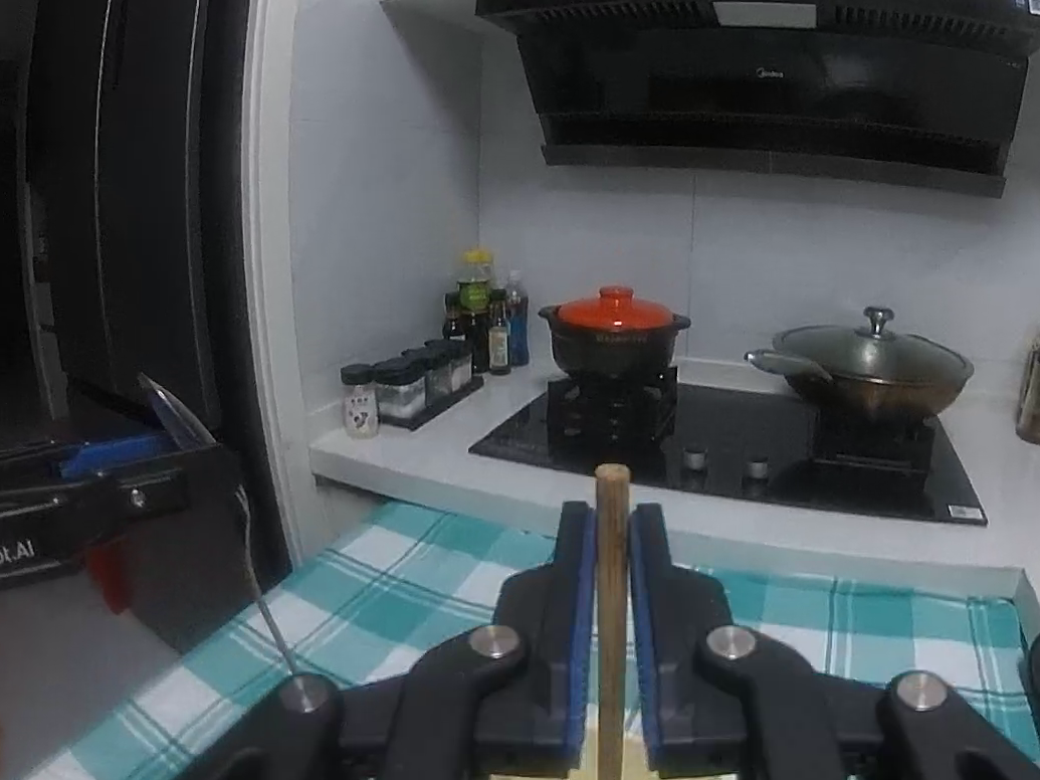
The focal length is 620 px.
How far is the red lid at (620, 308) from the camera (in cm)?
102.2
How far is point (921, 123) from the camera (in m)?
0.890
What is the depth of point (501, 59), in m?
1.238
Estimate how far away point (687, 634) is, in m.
0.083
